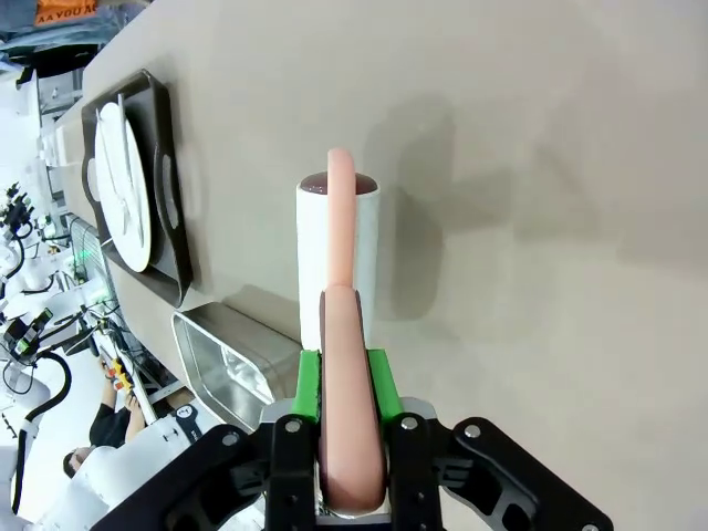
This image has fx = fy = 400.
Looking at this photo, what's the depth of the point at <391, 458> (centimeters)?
~10.1 cm
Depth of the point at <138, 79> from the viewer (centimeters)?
~36.4 cm
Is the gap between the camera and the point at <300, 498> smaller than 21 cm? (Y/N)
Y
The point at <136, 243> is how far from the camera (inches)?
~21.5 in
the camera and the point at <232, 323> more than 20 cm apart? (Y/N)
Y
